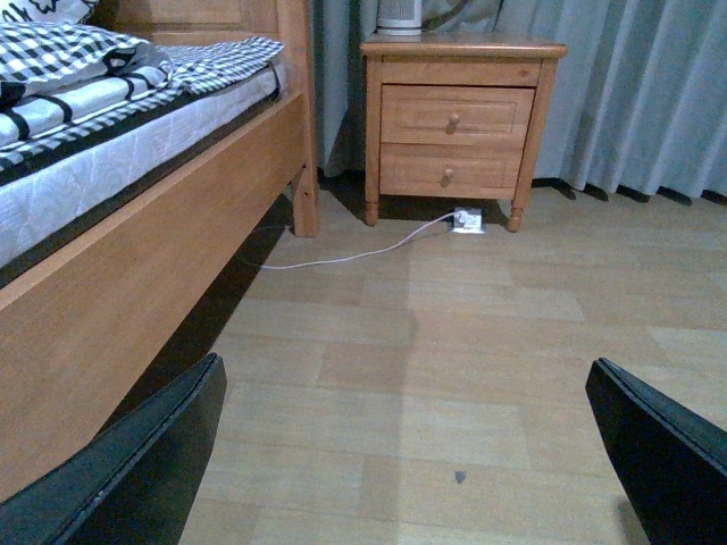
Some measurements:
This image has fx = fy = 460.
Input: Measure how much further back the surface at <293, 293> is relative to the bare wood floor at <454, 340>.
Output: approximately 13.7 cm
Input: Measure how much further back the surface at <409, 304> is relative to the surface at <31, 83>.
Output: approximately 64.3 cm
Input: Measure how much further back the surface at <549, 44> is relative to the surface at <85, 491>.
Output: approximately 101.3 cm
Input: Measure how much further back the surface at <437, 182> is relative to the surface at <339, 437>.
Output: approximately 54.4 cm
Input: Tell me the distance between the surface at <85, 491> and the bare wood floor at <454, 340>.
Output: approximately 87.7 cm
